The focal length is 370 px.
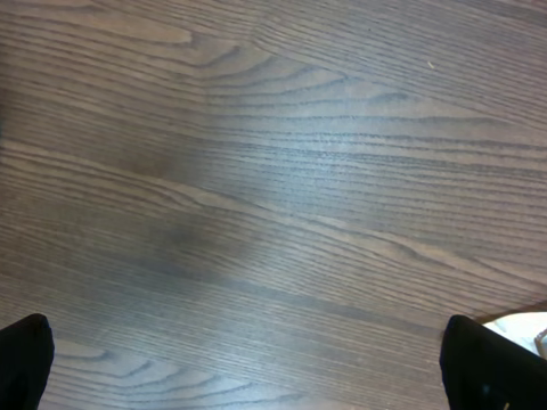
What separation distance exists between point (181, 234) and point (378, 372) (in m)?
0.223

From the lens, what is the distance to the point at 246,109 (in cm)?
31.0

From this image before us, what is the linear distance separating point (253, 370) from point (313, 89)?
25.6 centimetres

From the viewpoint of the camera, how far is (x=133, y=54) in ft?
0.966

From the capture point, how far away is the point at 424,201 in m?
0.336

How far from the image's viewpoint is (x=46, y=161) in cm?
29.7

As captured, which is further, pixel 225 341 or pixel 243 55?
pixel 225 341

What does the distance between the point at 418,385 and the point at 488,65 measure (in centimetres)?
29.3

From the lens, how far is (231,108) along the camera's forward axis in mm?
308

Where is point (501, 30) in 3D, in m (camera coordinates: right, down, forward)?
(0.191, -0.147, 0.326)

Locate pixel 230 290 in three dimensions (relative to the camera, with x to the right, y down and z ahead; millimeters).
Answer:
(-38, 76, 327)

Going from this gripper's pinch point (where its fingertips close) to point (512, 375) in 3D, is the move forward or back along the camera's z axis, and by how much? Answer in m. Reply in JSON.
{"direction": "back", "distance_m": 0.023}

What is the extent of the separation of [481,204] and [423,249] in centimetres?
6.5

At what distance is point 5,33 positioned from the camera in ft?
0.923

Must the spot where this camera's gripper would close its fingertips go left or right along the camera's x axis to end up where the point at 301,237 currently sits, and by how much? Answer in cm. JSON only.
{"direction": "right", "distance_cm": 3.3}

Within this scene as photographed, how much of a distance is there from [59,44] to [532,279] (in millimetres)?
462

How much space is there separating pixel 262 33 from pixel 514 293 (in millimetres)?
323

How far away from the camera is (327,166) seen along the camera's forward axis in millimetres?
323

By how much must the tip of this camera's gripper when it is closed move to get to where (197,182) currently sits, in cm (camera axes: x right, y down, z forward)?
(-5.6, -5.3, 21.8)

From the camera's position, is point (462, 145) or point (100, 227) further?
point (462, 145)

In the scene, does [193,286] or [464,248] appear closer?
[193,286]

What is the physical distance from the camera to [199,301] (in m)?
0.325

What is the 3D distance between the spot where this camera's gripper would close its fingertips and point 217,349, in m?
0.260

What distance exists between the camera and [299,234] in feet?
1.074

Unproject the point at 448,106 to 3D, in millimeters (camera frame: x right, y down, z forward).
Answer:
(148, -84, 328)
